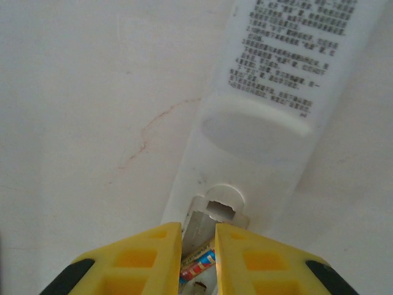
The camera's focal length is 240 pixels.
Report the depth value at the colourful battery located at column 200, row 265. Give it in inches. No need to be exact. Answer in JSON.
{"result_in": 4}

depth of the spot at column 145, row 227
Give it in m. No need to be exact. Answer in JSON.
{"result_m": 0.14}

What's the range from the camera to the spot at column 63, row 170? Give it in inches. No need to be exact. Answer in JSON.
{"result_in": 6}

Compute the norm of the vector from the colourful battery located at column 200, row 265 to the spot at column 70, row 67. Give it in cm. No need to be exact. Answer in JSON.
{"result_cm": 12}

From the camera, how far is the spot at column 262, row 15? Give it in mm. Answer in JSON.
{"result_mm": 84}

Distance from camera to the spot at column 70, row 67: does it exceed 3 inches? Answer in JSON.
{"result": true}

